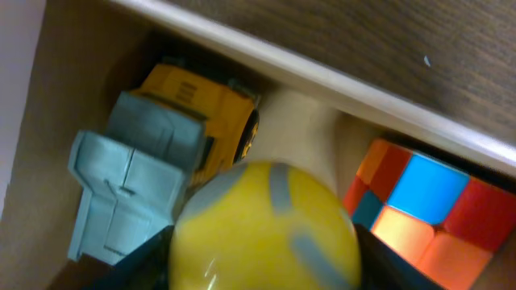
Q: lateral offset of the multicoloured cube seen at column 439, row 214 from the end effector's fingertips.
77 millimeters right
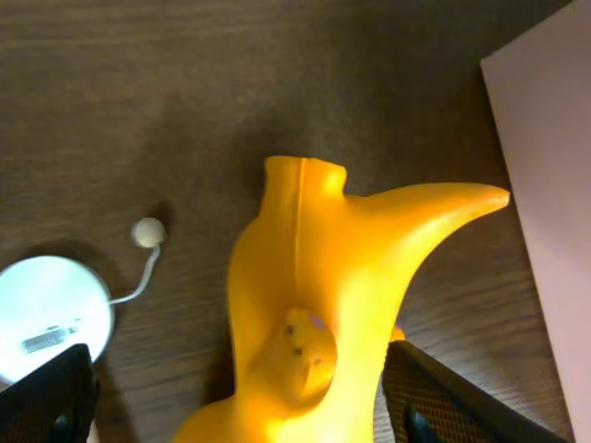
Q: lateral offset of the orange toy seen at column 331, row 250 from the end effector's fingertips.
26 millimeters right
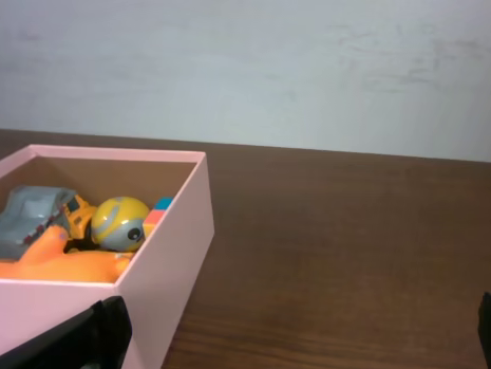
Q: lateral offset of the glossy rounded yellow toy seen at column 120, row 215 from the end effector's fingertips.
172 millimeters left
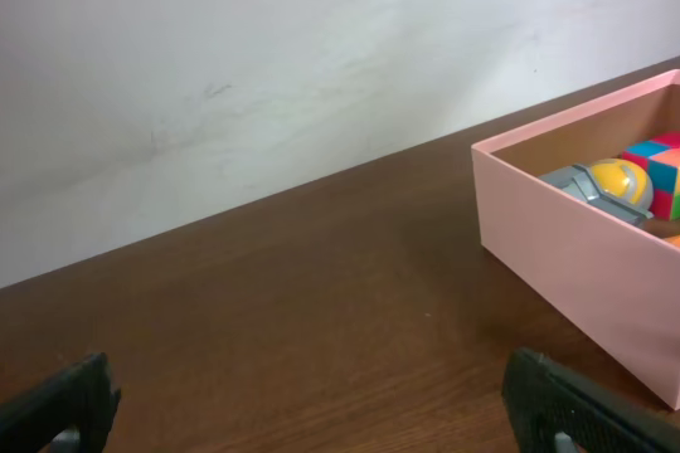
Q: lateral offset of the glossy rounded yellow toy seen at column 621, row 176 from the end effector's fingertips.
241 millimeters right
